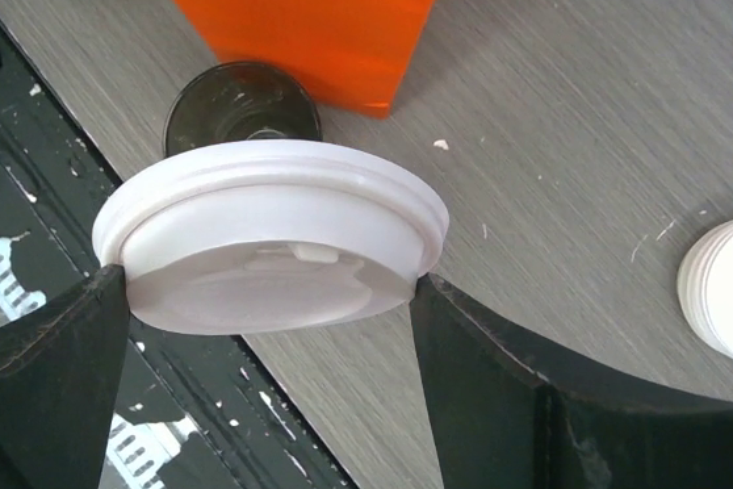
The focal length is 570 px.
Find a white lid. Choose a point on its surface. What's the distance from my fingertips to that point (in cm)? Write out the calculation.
Where the fingertips would meet: at (271, 280), depth ≈ 14.9 cm
White lid: at (268, 235), depth ≈ 11.8 cm
Forward = object depth - fingertip depth = 11.8 - 14.9 = -3.1 cm
Right of the fingertips ≈ 0.0 cm
Down from the fingertips ≈ -1.3 cm
Total distance = √(forward² + right² + down²) = √((-3.1)² + 0.0² + (-1.3)²) = 3.4 cm
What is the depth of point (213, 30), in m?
0.28
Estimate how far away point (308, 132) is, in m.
0.32
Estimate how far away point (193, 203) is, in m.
0.12
